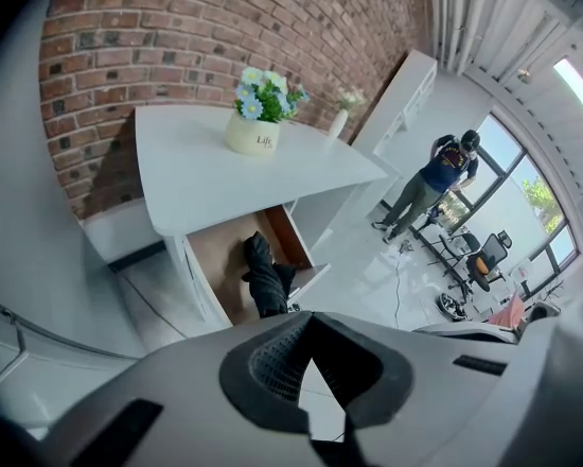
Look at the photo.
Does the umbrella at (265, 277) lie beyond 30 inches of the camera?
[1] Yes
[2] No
[2] No
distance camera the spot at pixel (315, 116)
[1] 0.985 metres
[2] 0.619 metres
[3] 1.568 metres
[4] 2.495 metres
[1] 0.985 metres
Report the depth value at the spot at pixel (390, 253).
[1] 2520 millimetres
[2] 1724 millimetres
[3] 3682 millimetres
[2] 1724 millimetres
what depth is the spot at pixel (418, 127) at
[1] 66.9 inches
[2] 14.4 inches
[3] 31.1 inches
[1] 66.9 inches
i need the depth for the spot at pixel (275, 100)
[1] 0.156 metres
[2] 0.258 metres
[2] 0.258 metres
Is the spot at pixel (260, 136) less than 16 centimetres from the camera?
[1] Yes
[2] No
[2] No
